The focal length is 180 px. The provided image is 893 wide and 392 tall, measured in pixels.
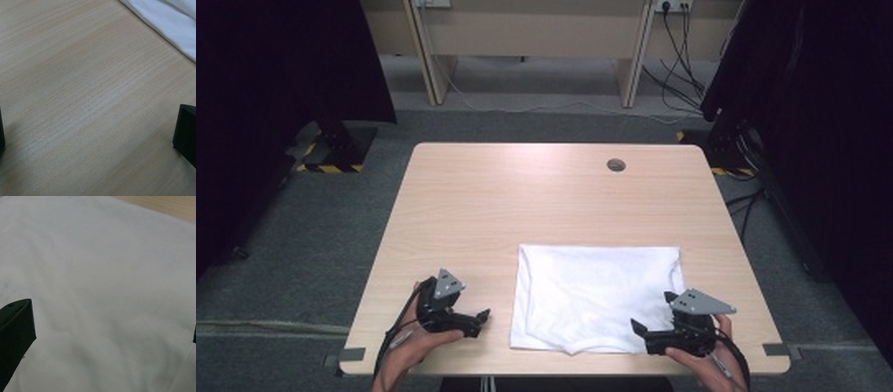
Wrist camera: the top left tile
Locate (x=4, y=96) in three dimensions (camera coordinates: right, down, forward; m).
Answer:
(-0.058, -0.001, 0.104)

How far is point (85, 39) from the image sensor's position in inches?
5.24

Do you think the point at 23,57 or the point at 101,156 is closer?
the point at 101,156

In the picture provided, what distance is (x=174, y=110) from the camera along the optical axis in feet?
0.373

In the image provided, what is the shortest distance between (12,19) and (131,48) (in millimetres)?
97

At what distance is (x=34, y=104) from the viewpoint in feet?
0.341

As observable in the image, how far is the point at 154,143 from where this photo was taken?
103mm

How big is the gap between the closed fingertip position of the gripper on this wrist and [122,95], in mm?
23

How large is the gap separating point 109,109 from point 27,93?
0.169 ft

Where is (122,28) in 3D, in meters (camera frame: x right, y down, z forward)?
(0.019, -0.055, 0.143)

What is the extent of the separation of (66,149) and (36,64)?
0.061 meters

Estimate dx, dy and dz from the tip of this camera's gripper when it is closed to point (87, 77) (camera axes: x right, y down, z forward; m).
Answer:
(-0.001, -0.021, 0.004)

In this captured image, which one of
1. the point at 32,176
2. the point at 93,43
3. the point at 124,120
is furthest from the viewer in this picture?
the point at 93,43

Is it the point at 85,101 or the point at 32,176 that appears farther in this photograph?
the point at 85,101

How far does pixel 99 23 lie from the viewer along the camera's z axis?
0.142 metres

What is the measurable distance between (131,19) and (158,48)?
35 millimetres

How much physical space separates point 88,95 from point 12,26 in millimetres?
84

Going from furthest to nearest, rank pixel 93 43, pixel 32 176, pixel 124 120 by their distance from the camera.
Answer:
pixel 93 43, pixel 124 120, pixel 32 176

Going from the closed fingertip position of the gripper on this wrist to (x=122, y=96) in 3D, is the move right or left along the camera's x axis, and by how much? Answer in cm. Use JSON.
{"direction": "right", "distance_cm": 2.1}

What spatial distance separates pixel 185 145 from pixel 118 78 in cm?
5.6

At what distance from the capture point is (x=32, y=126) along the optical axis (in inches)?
3.84

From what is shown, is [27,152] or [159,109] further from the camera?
[159,109]

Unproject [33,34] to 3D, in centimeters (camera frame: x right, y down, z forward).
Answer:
(-4.9, -4.8, 13.0)

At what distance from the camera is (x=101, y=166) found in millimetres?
93

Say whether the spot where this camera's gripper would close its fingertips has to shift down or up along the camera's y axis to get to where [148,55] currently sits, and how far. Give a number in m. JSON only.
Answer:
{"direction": "up", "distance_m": 0.038}

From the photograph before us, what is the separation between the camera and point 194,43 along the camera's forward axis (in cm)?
14.0

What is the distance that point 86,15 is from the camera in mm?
146
